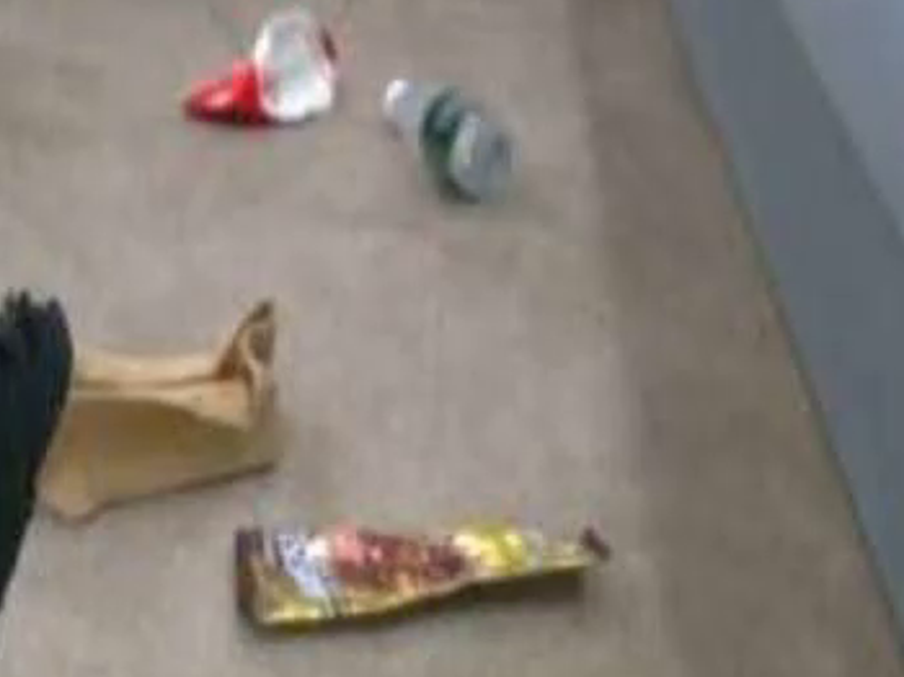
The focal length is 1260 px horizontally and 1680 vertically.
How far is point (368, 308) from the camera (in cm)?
98.6
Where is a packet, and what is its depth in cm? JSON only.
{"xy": [411, 569], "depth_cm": 74.6}
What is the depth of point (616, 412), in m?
0.91
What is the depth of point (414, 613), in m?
0.73
